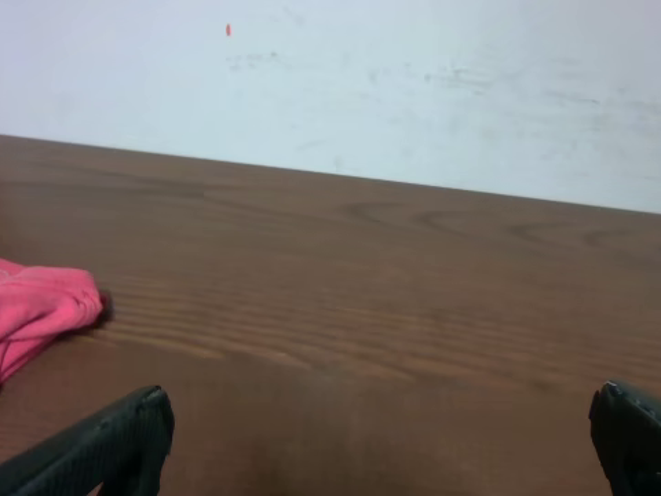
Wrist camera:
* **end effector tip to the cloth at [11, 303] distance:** 0.30 m
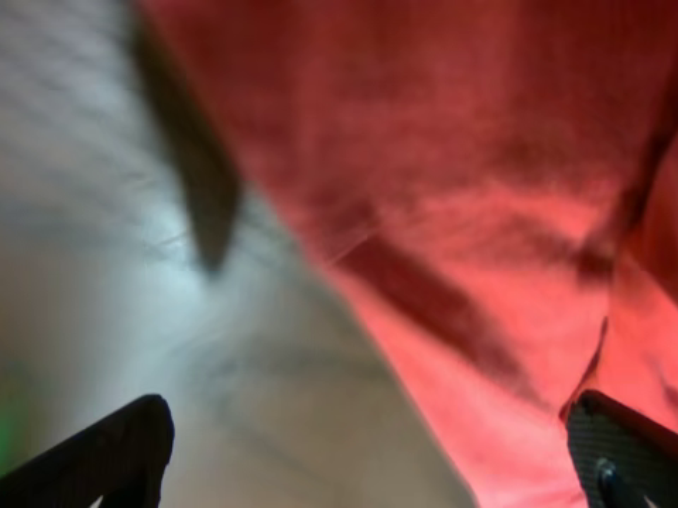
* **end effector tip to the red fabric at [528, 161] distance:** 0.06 m
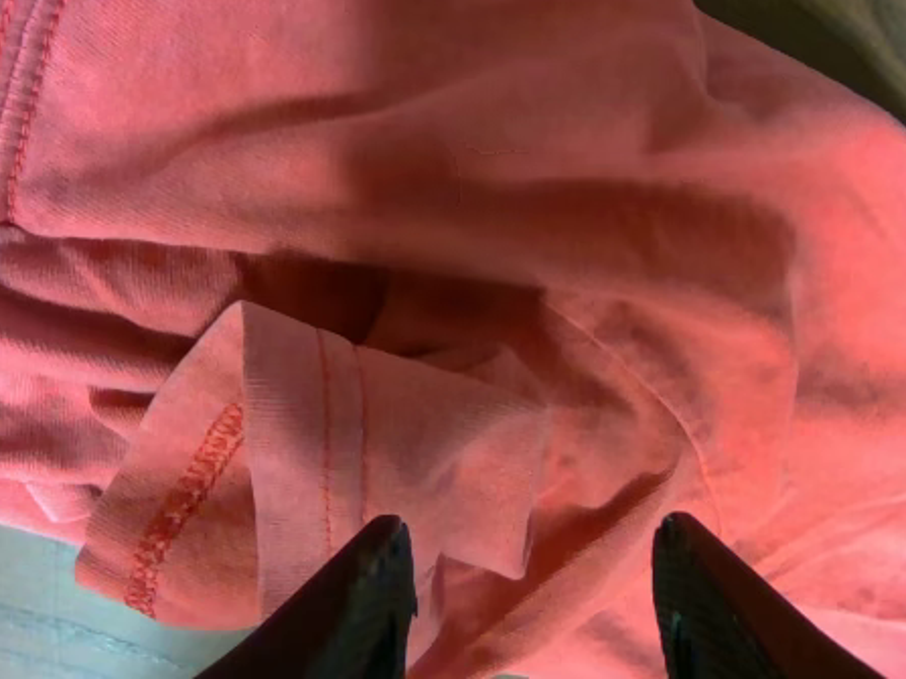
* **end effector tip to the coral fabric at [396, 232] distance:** 0.08 m
